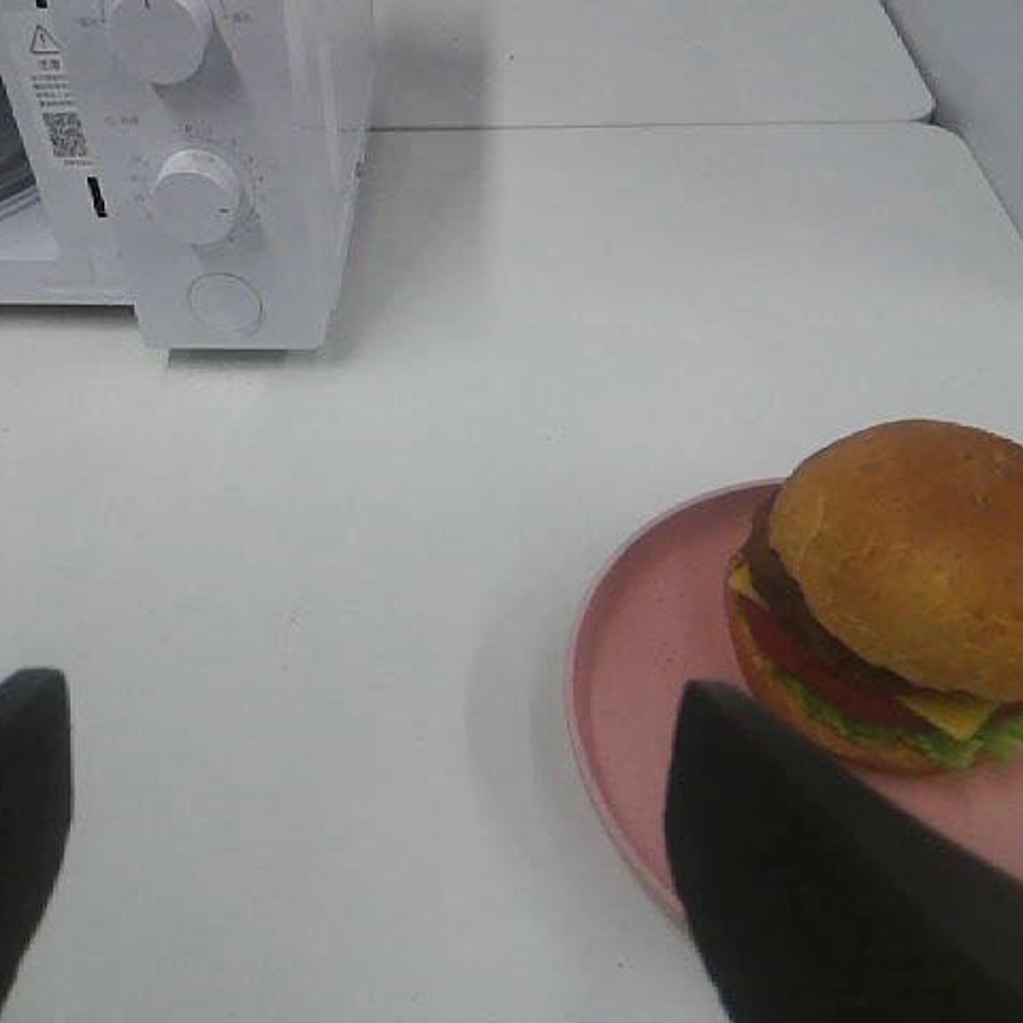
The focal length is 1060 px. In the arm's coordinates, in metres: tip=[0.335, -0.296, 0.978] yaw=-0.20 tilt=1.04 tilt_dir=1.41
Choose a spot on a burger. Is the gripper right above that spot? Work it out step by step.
Burger: at (898, 597)
Where the gripper would land: below the image
Gap right in the image ≈ 0.149 m
Gap up in the image ≈ 0.118 m
Image right, in the arm's axes = (cos(yaw), sin(yaw)) = (cos(-0.20), sin(-0.20)) = (0.980, -0.199)
Image up, in the arm's axes = (-sin(yaw), cos(yaw)) = (0.199, 0.980)
Move = gap right * image right + gap up * image up = 0.149 * (0.980, -0.199) + 0.118 * (0.199, 0.980) = (0.170, 0.086) m
Goal = tip + move = (0.335, -0.296) + (0.170, 0.086) = (0.505, -0.210) m
Length of the move = sqrt(0.170^2 + 0.086^2) = 0.191 m
Lined up (within 0.02 m)? 0.191 >= 0.02, so no
